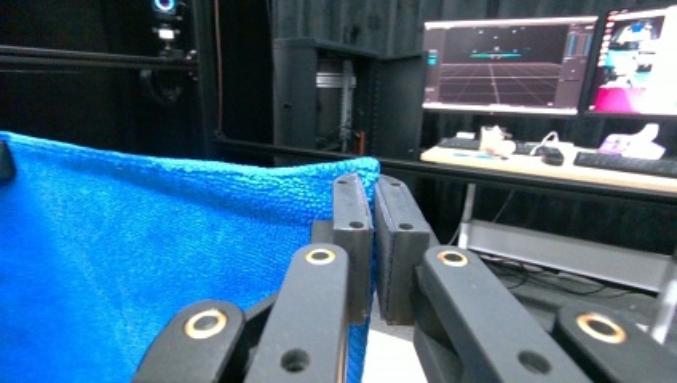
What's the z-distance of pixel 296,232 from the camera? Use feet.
I'd estimate 0.5 feet.
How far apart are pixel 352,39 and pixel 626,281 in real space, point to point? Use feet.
5.8 feet or so.
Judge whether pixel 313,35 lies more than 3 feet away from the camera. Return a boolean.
true
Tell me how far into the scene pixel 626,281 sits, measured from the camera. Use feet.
That's 4.4 feet.
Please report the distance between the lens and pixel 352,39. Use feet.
I'd say 6.7 feet.
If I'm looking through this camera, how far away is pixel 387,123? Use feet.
Roughly 5.9 feet from the viewpoint.
